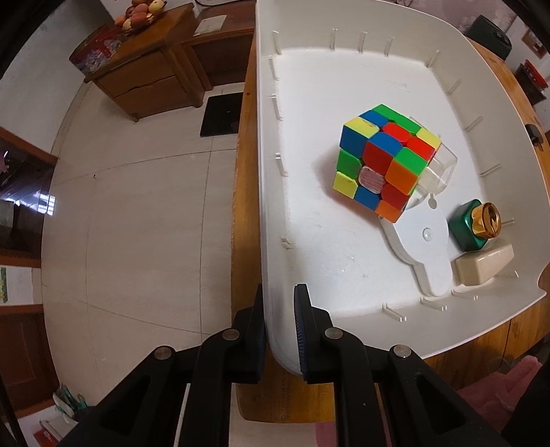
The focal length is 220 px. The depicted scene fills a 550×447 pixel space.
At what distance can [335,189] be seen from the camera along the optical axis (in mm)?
181

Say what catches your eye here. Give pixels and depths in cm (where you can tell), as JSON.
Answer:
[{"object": "gold cap", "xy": [474, 224]}, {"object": "cream block", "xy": [485, 264]}, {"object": "colourful puzzle cube", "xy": [385, 163], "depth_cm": 11.6}, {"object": "clear plastic box", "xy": [439, 170]}, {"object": "white bin", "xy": [316, 72], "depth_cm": 20.9}]

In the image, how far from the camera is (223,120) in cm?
97.0

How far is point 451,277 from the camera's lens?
14.1 centimetres

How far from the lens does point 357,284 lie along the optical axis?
165 millimetres

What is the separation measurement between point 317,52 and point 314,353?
30.3 centimetres

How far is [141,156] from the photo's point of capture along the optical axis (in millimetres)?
986

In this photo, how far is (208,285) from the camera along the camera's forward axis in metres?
0.83

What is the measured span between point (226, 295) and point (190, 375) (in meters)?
0.80

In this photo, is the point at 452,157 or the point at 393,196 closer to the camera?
the point at 393,196

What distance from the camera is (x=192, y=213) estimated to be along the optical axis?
0.89m

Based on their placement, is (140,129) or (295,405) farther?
(140,129)

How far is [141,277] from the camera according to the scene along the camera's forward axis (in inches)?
33.78

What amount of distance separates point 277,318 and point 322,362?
37 millimetres

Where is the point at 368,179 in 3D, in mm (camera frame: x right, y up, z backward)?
(61, 29, -136)

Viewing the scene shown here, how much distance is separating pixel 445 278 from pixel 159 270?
97.7cm

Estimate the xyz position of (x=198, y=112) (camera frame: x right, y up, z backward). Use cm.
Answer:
(-39.6, 57.7, -100.0)

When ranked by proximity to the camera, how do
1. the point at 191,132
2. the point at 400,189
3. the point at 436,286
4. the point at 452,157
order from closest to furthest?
the point at 400,189
the point at 436,286
the point at 452,157
the point at 191,132
